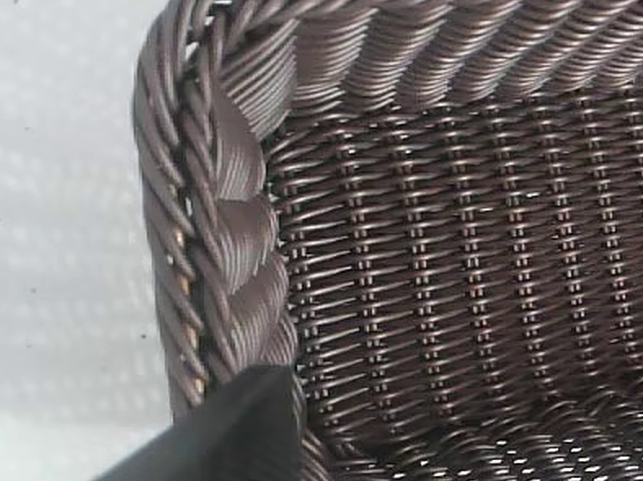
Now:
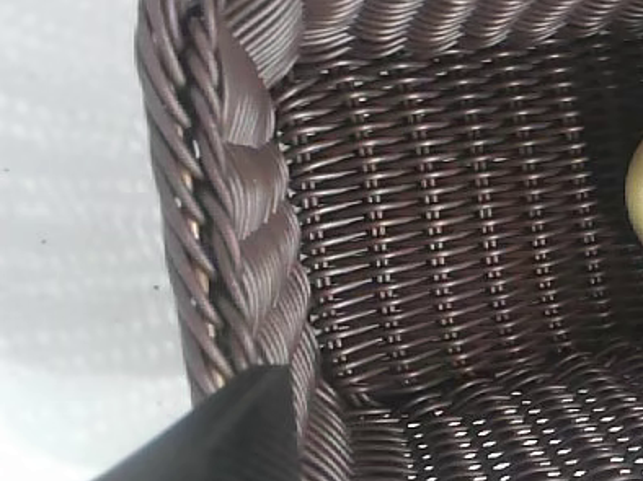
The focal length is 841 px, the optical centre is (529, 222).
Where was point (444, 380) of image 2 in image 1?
[431, 429]
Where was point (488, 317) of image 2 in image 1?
[475, 365]
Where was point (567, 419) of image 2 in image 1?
[552, 469]
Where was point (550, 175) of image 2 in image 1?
[537, 224]
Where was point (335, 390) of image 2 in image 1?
[320, 440]
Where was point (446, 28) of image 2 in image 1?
[434, 83]
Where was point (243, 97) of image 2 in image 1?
[236, 155]
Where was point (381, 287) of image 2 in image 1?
[368, 337]
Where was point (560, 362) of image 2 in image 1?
[546, 411]
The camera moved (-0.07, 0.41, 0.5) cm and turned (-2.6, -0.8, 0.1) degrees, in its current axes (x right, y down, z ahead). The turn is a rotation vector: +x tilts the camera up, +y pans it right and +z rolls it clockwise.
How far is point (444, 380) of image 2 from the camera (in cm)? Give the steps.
In image 1: (431, 429)
Lens distortion: small
Corrected for the turn = (431, 429) rotated by (2.6, 0.8, -0.1) degrees = (444, 389)
Parallax in y = 389 - 380 = 9 px, too small to triangulate
Estimated depth: about 31.1 cm
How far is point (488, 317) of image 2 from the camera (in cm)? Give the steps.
In image 1: (475, 365)
Lens distortion: small
Corrected for the turn = (475, 365) rotated by (2.6, 0.8, -0.1) degrees = (487, 326)
Parallax in y = 326 - 317 = 9 px, too small to triangulate
Estimated depth: about 31.6 cm
